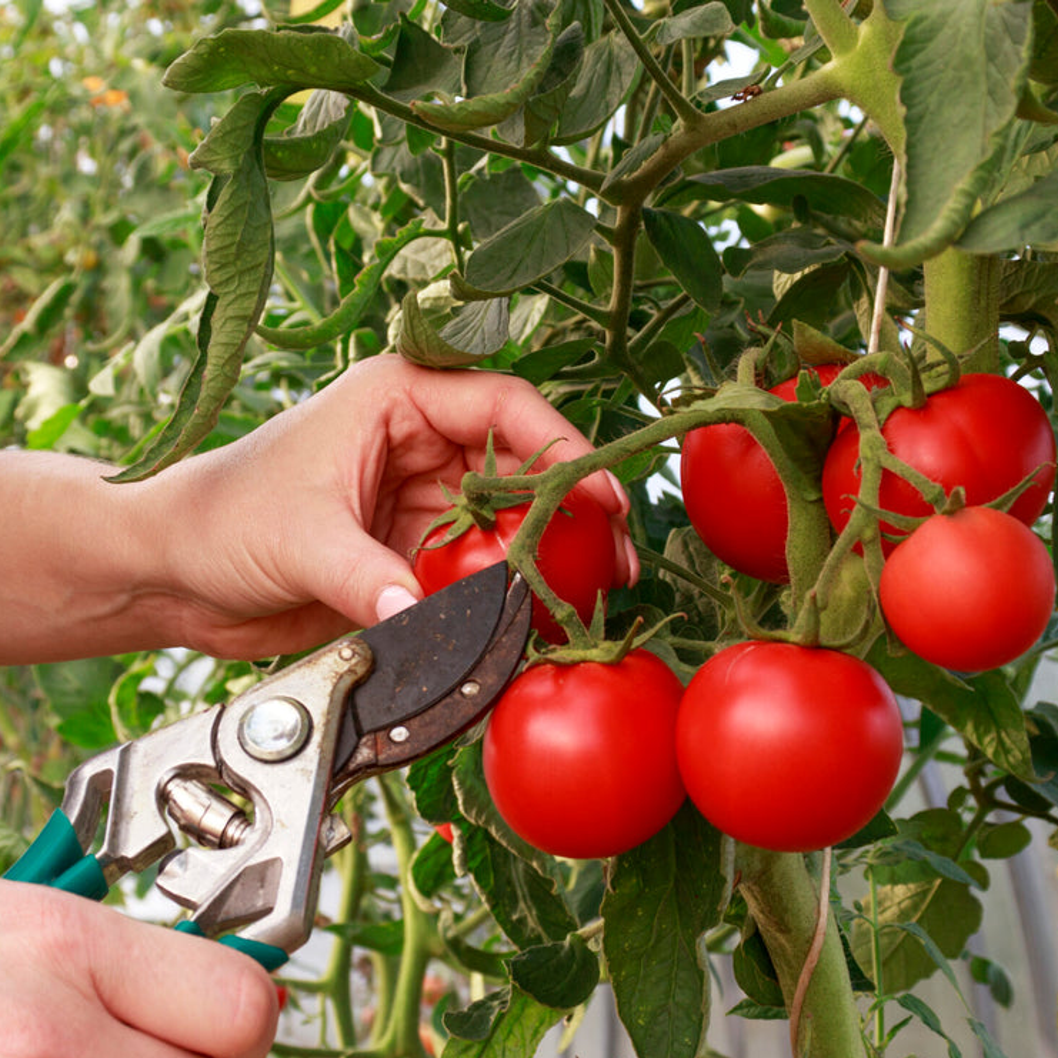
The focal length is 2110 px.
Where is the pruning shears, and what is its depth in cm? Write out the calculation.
Location: (280, 768)
Endpoints: (77, 894), (529, 608)
Apparent span = sqrt((529 - 77)^2 + (894 - 608)^2) = 535 px
Physical span ≈ 13.6 cm
Distance = focal length * physical span / apparent span = 2110 * 13.6 / 535 = 53.6 cm
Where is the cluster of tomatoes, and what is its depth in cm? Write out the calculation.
Location: (773, 694)
Endpoints: (494, 800), (1050, 467)
Apparent span = sqrt((1050 - 494)^2 + (800 - 467)^2) = 648 px
Physical span ≈ 14.6 cm
Distance = focal length * physical span / apparent span = 2110 * 14.6 / 648 = 47.5 cm
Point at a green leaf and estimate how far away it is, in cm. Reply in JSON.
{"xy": [666, 945], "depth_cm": 52.2}
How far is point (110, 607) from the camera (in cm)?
71.0
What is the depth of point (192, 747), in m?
0.552
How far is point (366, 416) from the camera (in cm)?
59.2
